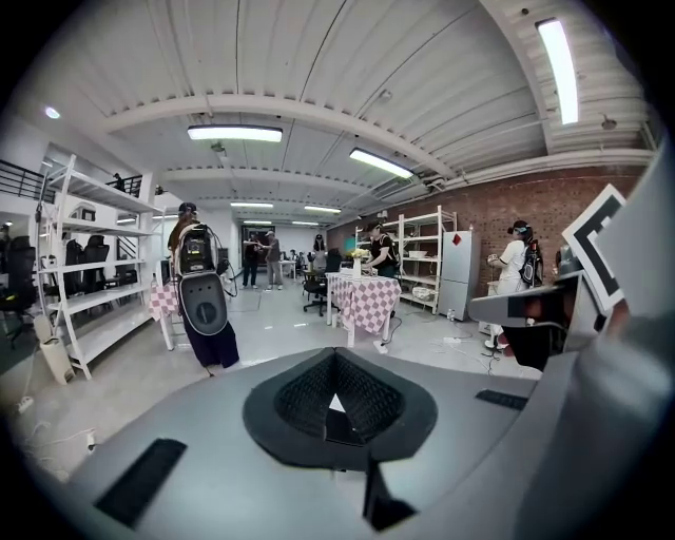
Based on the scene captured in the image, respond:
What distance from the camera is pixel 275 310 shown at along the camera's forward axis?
2.80 meters

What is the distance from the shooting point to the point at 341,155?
256.0cm

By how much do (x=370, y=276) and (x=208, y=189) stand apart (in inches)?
188.52

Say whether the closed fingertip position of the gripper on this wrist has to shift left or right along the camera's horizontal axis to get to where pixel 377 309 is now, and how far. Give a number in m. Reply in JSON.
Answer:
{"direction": "right", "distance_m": 0.482}

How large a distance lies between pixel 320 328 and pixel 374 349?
83.8cm

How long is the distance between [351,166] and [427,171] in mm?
1609

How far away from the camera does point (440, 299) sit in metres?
2.51

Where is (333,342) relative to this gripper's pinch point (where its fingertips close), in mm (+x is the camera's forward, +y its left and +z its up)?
(1716, -15, -795)

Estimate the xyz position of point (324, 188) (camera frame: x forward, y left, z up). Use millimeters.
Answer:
(4052, 207, 2292)

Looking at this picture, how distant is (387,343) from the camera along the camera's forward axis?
1777 millimetres

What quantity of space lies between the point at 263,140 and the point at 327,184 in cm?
184.0

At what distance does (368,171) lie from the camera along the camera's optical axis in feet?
10.16

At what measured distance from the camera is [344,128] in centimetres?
160.2

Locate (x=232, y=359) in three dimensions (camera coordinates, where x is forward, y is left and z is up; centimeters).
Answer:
(124.9, 93.3, -82.1)

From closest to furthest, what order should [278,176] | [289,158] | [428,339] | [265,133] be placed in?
1. [265,133]
2. [428,339]
3. [289,158]
4. [278,176]

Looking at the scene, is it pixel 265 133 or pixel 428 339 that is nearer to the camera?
pixel 265 133

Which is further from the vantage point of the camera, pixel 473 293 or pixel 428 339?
pixel 473 293

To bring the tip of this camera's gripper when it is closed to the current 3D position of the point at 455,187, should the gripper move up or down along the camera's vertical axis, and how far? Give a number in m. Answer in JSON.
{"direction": "up", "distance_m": 1.726}

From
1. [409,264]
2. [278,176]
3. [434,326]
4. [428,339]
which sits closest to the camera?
[428,339]

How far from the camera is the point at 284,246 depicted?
5.51 meters

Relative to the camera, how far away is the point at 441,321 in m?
2.27

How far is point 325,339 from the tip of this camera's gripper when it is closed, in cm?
196.2

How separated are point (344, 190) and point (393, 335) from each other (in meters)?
3.54

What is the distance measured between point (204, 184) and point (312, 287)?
386.0 cm

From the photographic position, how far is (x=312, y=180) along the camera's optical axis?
11.265ft

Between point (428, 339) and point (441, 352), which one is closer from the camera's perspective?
point (441, 352)

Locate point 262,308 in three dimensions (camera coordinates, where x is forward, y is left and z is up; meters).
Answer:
(2.846, 1.323, -0.694)
